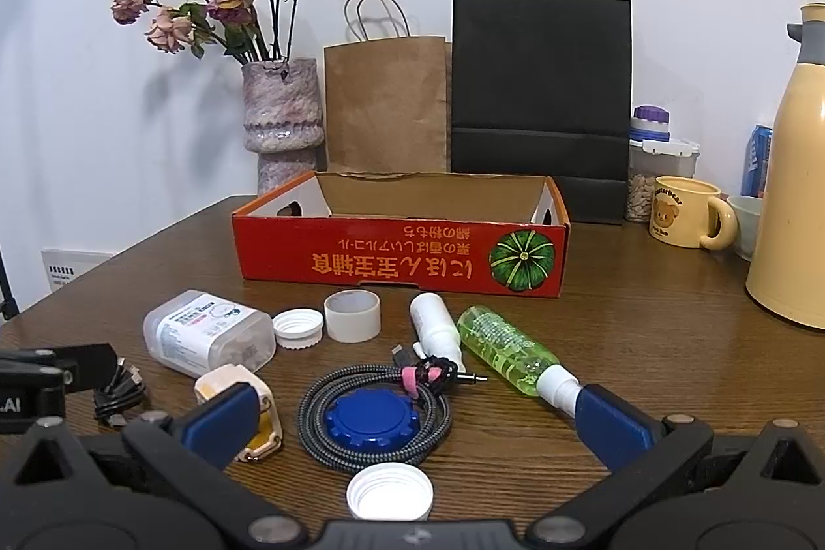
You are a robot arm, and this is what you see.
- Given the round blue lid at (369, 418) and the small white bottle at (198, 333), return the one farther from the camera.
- The small white bottle is the farther one.
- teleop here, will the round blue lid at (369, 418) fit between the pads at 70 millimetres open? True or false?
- True.
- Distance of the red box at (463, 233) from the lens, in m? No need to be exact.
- The depth is 0.43 metres.
